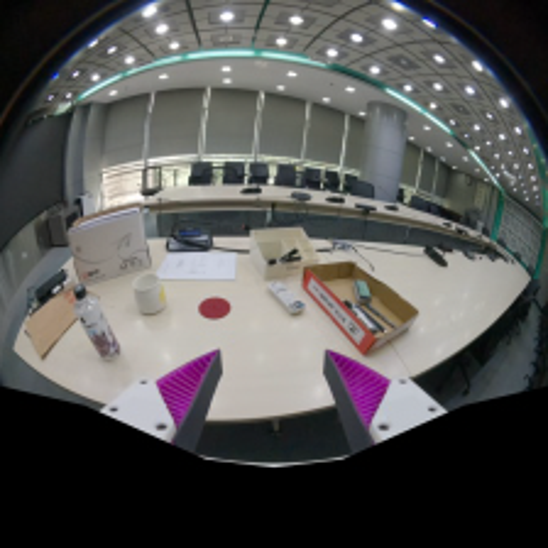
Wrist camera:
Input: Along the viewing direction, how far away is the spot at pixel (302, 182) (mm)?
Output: 5236 millimetres
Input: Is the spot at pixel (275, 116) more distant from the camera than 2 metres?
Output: yes
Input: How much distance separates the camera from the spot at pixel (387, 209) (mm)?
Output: 2460 millimetres
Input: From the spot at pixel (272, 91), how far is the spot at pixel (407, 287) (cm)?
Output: 563.6 centimetres
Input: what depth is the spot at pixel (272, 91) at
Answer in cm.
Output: 390.8 centimetres
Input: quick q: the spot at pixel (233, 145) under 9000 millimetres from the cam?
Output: yes
